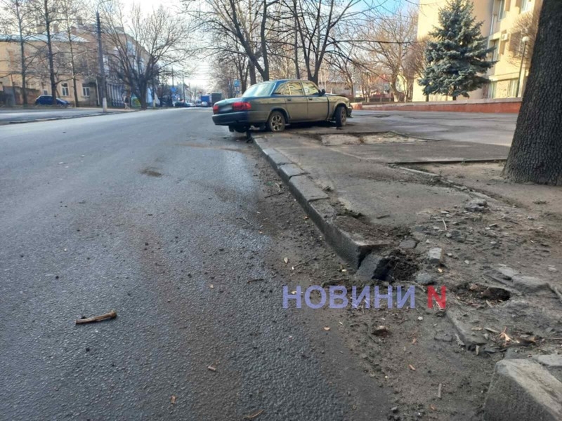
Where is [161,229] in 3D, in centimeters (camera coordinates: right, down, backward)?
(-114, 18, -384)

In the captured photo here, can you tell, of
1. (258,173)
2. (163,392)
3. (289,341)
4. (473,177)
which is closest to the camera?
(163,392)

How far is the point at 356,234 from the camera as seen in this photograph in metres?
3.19

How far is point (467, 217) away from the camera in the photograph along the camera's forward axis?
3643 mm

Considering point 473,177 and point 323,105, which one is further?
point 323,105

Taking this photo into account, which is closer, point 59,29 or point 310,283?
point 310,283

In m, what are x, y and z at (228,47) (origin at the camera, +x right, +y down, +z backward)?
(-3.42, -10.67, -26.23)

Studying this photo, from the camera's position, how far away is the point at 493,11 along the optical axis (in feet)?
118

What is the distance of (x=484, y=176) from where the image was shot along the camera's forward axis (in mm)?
5371

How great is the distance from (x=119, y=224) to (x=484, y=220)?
11.1ft

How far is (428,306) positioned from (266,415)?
121 centimetres

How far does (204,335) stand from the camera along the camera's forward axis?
2207 millimetres

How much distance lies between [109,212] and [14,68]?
64744mm

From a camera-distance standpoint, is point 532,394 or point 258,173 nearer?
point 532,394

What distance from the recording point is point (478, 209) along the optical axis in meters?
3.83

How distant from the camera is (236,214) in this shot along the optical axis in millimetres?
4383

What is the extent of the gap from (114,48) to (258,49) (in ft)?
139

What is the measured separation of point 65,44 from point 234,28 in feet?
135

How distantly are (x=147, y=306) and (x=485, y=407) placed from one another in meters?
1.86

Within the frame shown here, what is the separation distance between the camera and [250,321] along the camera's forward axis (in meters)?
2.35

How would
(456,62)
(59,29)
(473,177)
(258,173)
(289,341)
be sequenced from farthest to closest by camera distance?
(59,29)
(456,62)
(258,173)
(473,177)
(289,341)

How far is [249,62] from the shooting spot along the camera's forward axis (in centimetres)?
2673

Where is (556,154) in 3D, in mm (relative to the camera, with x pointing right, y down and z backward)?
(3137, -645, -4582)
